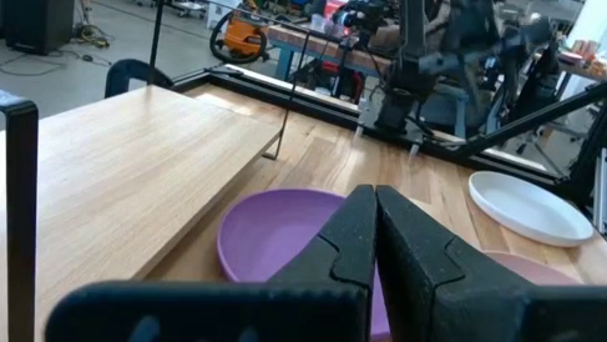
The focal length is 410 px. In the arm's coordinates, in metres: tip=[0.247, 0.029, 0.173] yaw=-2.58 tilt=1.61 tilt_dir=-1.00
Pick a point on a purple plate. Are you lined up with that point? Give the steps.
Purple plate: at (271, 224)
Where the gripper would land if lowered straight down: below the picture
Error right in the picture ≈ -0.038 m
Error up in the picture ≈ 0.258 m
Picture right, in the arm's axes = (cos(yaw), sin(yaw)) = (cos(-2.58), sin(-2.58)) = (-0.846, -0.533)
Picture up, in the arm's axes = (-sin(yaw), cos(yaw)) = (0.533, -0.846)
Move = error right × picture right + error up × picture up = -0.038 × (-0.846, -0.533) + 0.258 × (0.533, -0.846) = (0.170, -0.198) m
Goal = tip + move = (0.247, 0.029) + (0.170, -0.198) = (0.417, -0.169) m
Length of the move = √(0.170² + (-0.198)²) = 0.261 m
Lined up (within 0.02 m)? 0.261 ≥ 0.02, so no
